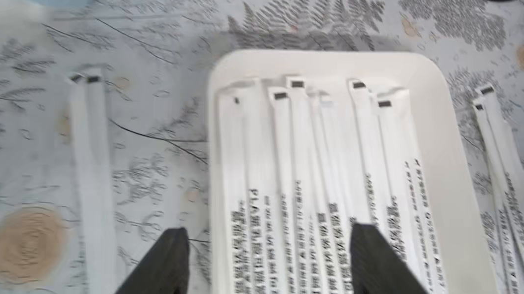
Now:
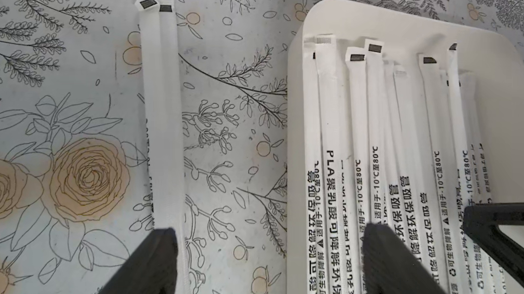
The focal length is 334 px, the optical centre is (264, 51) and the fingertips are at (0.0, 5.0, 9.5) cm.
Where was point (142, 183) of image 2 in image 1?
[77, 242]
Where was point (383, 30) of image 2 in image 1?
[298, 68]
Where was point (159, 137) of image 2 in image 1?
[88, 198]
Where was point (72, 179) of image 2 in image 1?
[14, 247]
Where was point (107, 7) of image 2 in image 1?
[41, 87]
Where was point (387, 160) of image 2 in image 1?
[314, 190]
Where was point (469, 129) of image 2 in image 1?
[403, 147]
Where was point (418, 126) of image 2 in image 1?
[347, 152]
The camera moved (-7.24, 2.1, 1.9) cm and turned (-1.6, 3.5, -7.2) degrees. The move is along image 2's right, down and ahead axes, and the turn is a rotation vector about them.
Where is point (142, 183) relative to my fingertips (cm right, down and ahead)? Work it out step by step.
Match in image 1: (77, 242)
Lens distortion: small
Without the rotation = (77, 242) rotated by (1.6, -3.5, 7.2) degrees = (29, 210)
Disparity in x = 29 - 142 = -113 px
Pixels from centre = 29 - 264 = -235 px
Depth = (focal length · move right - pixels from centre · move ahead) / disparity = (334 · (-7.24) - (-235) · 1.9) / (-113) = (-2418.16 - (-446.5)) / (-113) = -1971.66 / (-113) = 17.4 cm
Right of the camera ≈ -6.4 cm
Down from the camera ≈ 6.4 cm
Offset = (right, down, depth) - fingertips = (-6.4, 6.4, 17.4) - (0.0, 5.0, 9.5) = (-6.4, 1.4, 7.9) cm
Between the fingers? no
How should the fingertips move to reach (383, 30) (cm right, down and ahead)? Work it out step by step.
Match in image 1: (298, 68)
Lens distortion: small
Without the rotation = (298, 68) rotated by (1.6, -3.5, 7.2) degrees = (276, 61)
Disparity in x = 276 - 383 = -107 px
Pixels from centre = 276 - 264 = 12 px
Depth = (focal length · move right - pixels from centre · move ahead) / disparity = (334 · (-7.24) - 12 · 1.9) / (-107) = (-2418.16 - 22.8) / (-107) = -2440.96 / (-107) = 22.8 cm
Right of the camera = (x - centre x) · depth / focal length = (383 - 264) · 22.8 / 334 = 8.1 cm
Down from the camera = (y - centre y) · depth / focal length = (30 - 51) · 22.8 / 334 = -1.4 cm
Offset = (right, down, depth) - fingertips = (8.1, -1.4, 22.8) - (0.0, 5.0, 9.5) = (8.1, -6.4, 13.3) cm
Between the fingers? no
